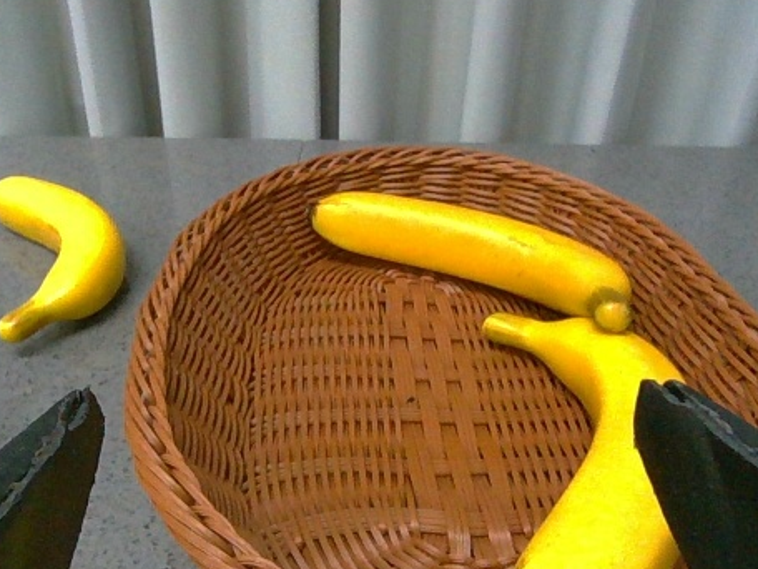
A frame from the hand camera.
Is the wicker basket at (354, 461) situated within 90 millimeters of the tips of the gripper's fingers, straight-line?
No

Is the yellow banana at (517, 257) to the left or right of the wicker basket at (354, 461) in the image?
Right

Relative to the photo, should the wicker basket at (354, 461) be pushed down or up so it arrives at the yellow banana?
Up

